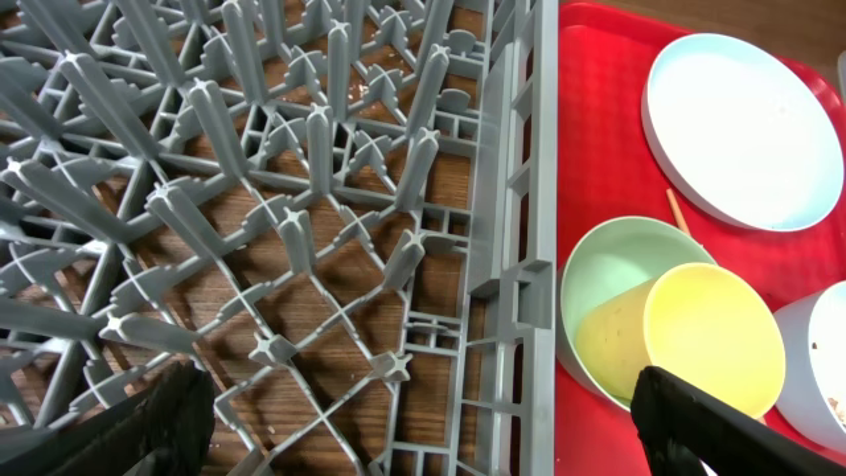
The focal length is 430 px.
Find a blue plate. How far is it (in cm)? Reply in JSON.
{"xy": [747, 132], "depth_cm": 37.0}
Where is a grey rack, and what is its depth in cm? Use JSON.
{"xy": [509, 198], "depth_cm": 23.7}
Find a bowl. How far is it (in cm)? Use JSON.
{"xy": [608, 266], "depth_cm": 30.0}
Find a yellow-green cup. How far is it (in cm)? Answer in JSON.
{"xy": [707, 336], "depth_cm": 23.0}
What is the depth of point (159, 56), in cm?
24.3
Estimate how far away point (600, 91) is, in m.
0.36
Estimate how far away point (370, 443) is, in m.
0.24
